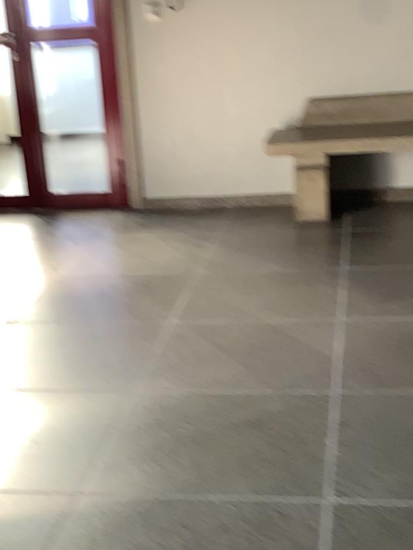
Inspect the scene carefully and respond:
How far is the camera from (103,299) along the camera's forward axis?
4192 mm

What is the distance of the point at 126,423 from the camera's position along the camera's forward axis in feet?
9.91

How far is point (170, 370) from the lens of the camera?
134 inches

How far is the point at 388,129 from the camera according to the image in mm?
5054

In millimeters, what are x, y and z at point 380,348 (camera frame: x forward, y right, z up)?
(3445, 625, -265)

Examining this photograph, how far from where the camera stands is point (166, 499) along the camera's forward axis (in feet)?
8.43

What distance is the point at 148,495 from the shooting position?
8.52 ft

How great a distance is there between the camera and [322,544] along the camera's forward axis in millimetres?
2310

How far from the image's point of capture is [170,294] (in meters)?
4.20

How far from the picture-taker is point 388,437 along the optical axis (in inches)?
110
